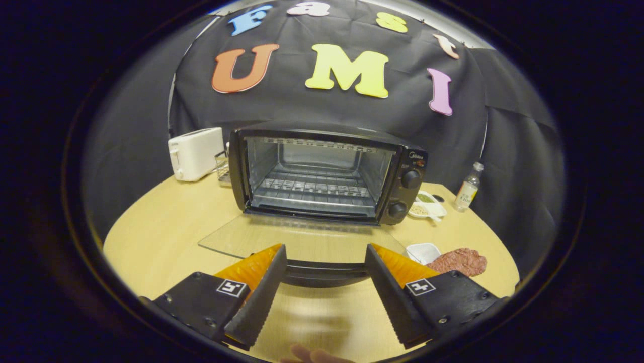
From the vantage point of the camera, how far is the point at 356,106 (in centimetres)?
58.3

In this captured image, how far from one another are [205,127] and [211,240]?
0.65 meters

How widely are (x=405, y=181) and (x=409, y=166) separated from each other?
29mm

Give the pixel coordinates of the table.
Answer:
[161, 236]

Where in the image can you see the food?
(460,261)

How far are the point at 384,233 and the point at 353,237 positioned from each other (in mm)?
72

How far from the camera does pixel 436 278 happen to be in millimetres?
62

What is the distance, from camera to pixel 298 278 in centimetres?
12.8

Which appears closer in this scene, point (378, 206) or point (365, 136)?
point (365, 136)

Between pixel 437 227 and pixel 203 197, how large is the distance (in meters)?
0.63

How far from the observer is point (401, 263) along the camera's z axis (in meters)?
0.10

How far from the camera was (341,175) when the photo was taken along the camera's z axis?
0.45 metres

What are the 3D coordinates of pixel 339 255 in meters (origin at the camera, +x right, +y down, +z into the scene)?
(0.021, 0.138, 0.248)

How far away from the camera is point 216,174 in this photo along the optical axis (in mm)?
481

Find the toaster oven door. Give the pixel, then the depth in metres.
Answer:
(282,239), 0.267 metres

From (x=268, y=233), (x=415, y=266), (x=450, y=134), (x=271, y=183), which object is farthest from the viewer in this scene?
(x=450, y=134)

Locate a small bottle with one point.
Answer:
[468, 188]

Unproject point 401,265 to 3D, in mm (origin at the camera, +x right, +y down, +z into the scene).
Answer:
(55, 69, 95)

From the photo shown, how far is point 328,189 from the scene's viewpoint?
378 millimetres

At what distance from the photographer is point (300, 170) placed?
0.46 metres

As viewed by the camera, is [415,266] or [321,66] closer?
[415,266]

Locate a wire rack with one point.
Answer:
(314, 187)

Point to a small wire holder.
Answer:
(223, 167)
